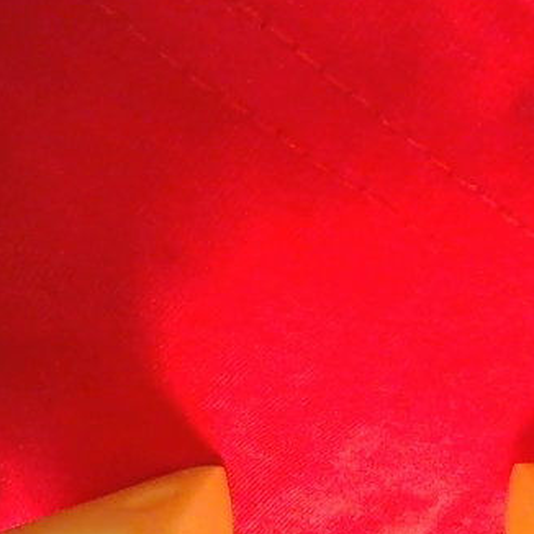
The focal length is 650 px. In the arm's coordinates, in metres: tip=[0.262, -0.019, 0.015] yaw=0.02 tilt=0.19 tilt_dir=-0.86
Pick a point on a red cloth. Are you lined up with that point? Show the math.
Red cloth: at (297, 172)
Going straight down, the gripper lands at: (367, 498)
Error right in the picture ~ -0.007 m
Error up in the picture ~ 0.051 m
Picture right, in the arm's axes = (cos(yaw), sin(yaw)) = (cos(0.02), sin(0.02)) = (1.000, 0.020)
Picture up, in the arm's axes = (-sin(yaw), cos(yaw)) = (-0.020, 1.000)
Move = error right * picture right + error up * picture up = -0.007 * (1.000, 0.020) + 0.051 * (-0.020, 1.000) = (-0.008, 0.051) m
Target = tip + move = (0.262, -0.019) + (-0.008, 0.051) = (0.254, 0.032) m
Distance to move = sqrt((-0.008)**2 + 0.051**2) = 0.052 m
Lined up (within 0.02 m)? 0.052 >= 0.02, so no
